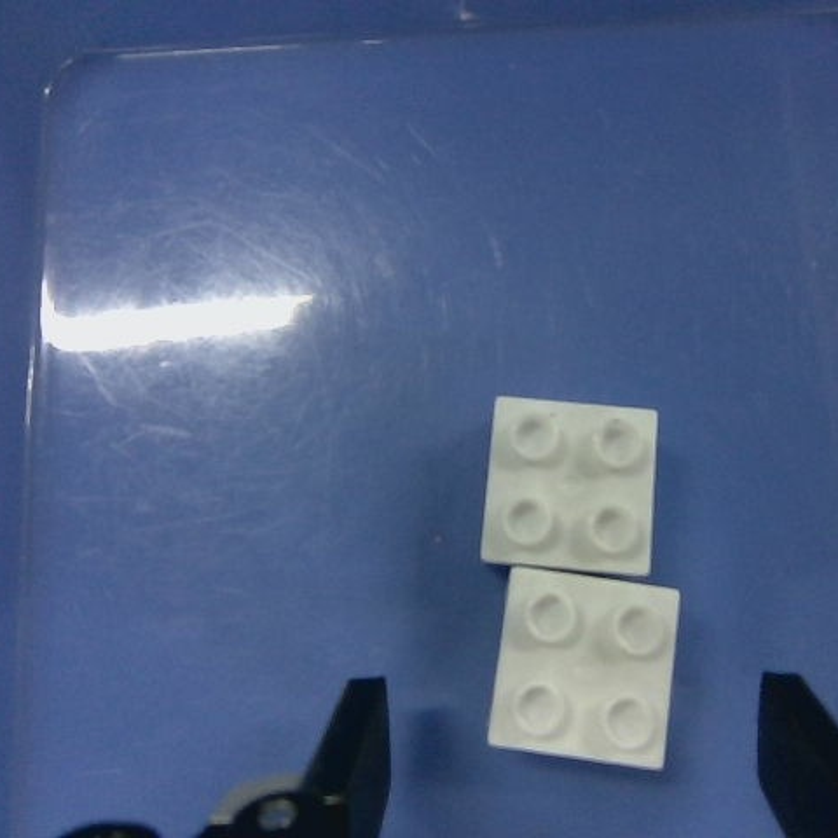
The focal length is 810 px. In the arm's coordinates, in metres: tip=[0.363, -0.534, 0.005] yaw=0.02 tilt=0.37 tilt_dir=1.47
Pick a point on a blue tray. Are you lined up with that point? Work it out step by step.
Blue tray: pixel (264, 522)
Going straight down, the gripper lands at: (571, 711)
Offset right in the picture ≈ -0.063 m
Offset up in the picture ≈ 0.039 m
Picture right, in the arm's axes = (cos(yaw), sin(yaw)) = (cos(0.02), sin(0.02)) = (1.000, 0.020)
Picture up, in the arm's axes = (-sin(yaw), cos(yaw)) = (-0.020, 1.000)
Move = offset right * picture right + offset up * picture up = -0.063 * (1.000, 0.020) + 0.039 * (-0.020, 1.000) = (-0.064, 0.038) m
New position = tip + move = (0.363, -0.534) + (-0.064, 0.038) = (0.299, -0.496) m
Distance to move = sqrt((-0.064)^2 + 0.038^2) = 0.074 m
Lined up (within 0.02 m)? 0.074 >= 0.02, so no
